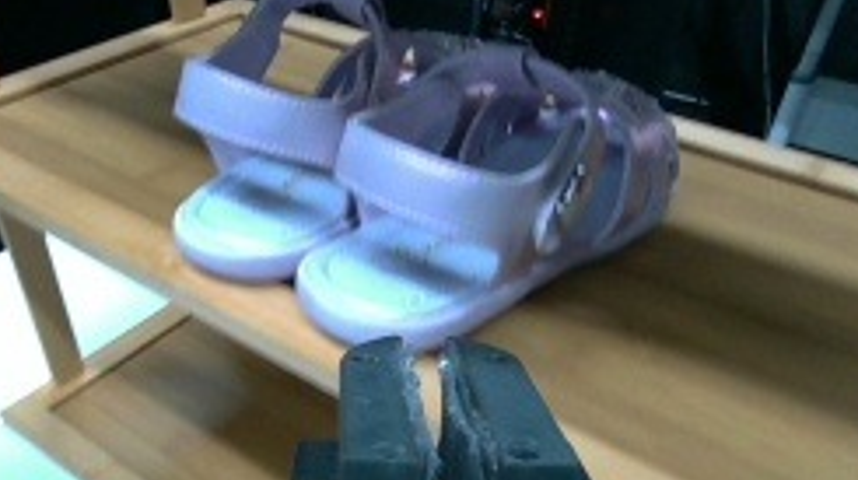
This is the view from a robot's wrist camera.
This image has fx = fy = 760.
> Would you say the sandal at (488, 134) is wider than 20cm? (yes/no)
no
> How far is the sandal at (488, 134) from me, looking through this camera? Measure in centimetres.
approximately 24.0cm
